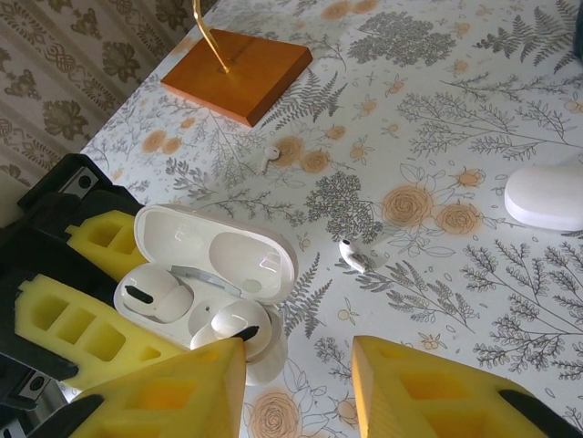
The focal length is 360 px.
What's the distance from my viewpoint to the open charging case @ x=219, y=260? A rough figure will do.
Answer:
0.11 meters
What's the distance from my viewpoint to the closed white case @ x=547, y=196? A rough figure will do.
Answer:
0.23 meters
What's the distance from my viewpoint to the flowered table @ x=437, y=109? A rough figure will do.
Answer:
0.33 meters
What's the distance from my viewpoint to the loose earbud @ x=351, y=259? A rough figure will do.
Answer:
0.29 meters
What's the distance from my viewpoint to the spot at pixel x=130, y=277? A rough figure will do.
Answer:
0.11 meters
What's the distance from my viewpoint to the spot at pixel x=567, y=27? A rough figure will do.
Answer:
0.32 meters
